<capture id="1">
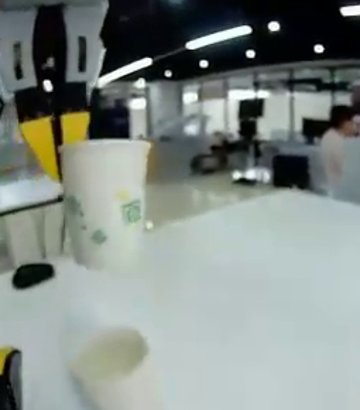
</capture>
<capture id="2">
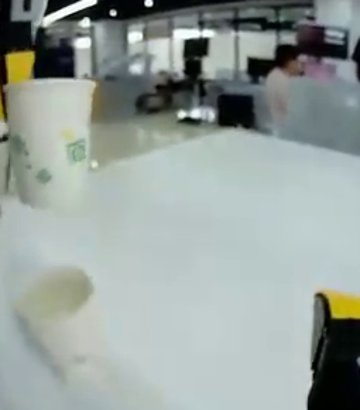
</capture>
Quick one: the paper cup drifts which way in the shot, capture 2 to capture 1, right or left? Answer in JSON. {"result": "right"}
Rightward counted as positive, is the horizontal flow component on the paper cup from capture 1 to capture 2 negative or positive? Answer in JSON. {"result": "negative"}
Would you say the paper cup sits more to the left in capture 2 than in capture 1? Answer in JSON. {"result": "yes"}
